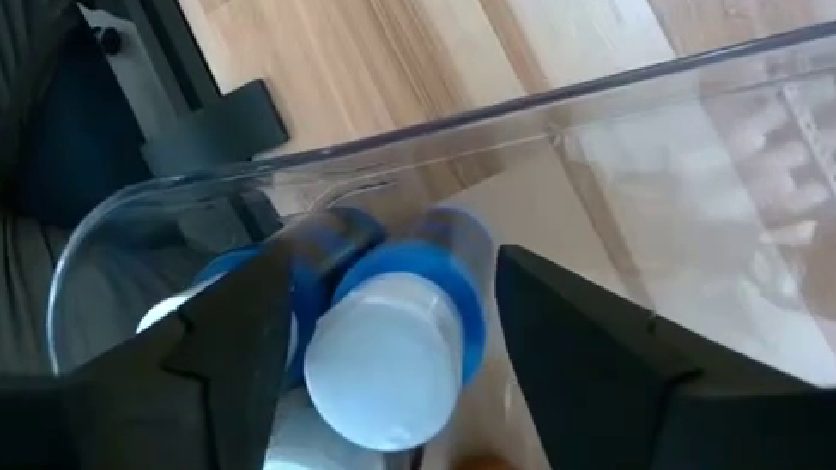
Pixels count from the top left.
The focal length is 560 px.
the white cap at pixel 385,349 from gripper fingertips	0.8 inches
